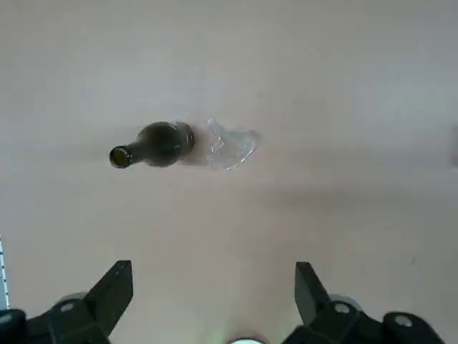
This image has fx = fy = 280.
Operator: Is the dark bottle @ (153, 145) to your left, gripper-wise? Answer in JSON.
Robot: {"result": true}
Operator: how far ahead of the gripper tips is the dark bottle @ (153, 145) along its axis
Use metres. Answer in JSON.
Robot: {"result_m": 0.31}
